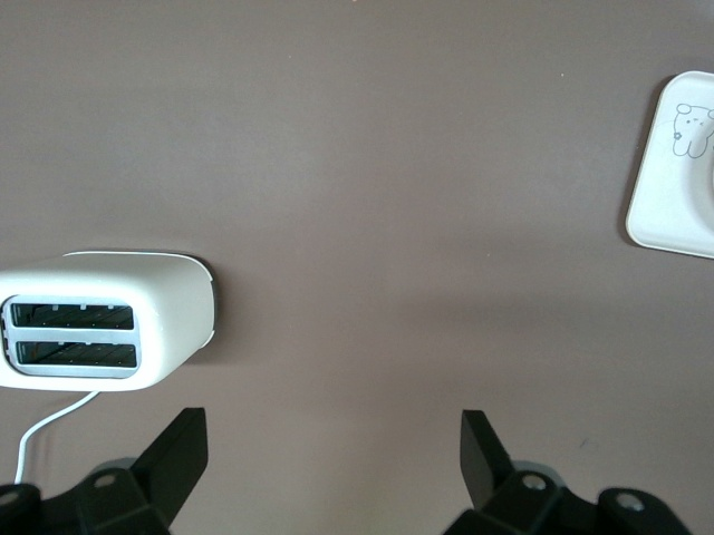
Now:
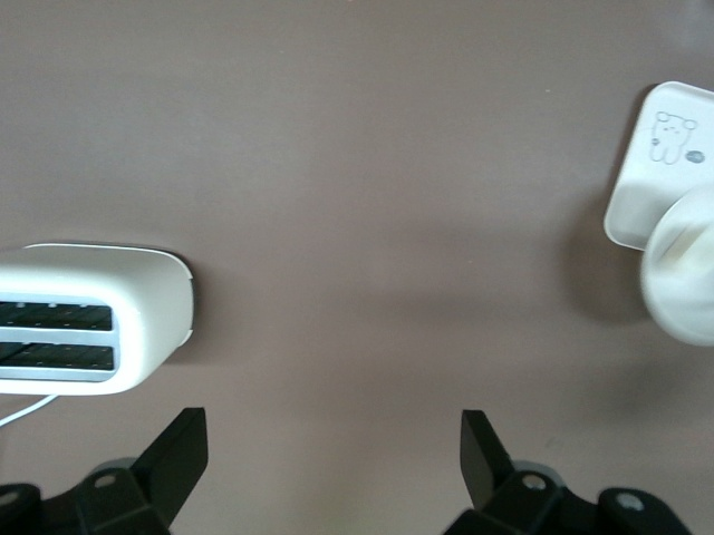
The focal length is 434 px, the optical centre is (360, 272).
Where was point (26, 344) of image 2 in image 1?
[62, 345]
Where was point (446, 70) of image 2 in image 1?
[454, 62]
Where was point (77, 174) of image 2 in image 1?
[106, 185]
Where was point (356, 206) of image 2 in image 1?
[369, 204]
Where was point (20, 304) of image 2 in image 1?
[55, 307]
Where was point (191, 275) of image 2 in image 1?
[211, 278]
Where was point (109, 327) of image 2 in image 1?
[131, 326]
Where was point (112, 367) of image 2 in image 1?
[134, 364]
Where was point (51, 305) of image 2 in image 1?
[82, 307]
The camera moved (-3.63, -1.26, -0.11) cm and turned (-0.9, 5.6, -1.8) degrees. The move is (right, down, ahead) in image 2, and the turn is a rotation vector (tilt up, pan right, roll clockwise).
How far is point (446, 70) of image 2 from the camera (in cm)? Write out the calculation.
In image 1: (454, 62)
Lens distortion: small
Without the rotation = (454, 62) rotated by (0.9, -5.6, 1.8) degrees = (417, 60)
Parallax in x = 417 - 446 = -29 px
Pixels from centre = 417 - 360 = 57 px
Depth = (focal length × move right - pixels from centre × move ahead) / parallax = (434 × (-3.63) - 57 × (-0.11)) / (-29) = (-1575.42 - (-6.27)) / (-29) = -1569.15 / (-29) = 54.1 cm
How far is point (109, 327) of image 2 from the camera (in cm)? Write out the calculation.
In image 1: (131, 326)
Lens distortion: small
Without the rotation = (131, 326) rotated by (0.9, -5.6, 1.8) degrees = (72, 314)
Parallax in x = 72 - 109 = -37 px
Pixels from centre = 72 - 360 = -288 px
Depth = (focal length × move right - pixels from centre × move ahead) / parallax = (434 × (-3.63) - (-288) × (-0.11)) / (-37) = (-1575.42 - 31.68) / (-37) = -1607.1 / (-37) = 43.4 cm
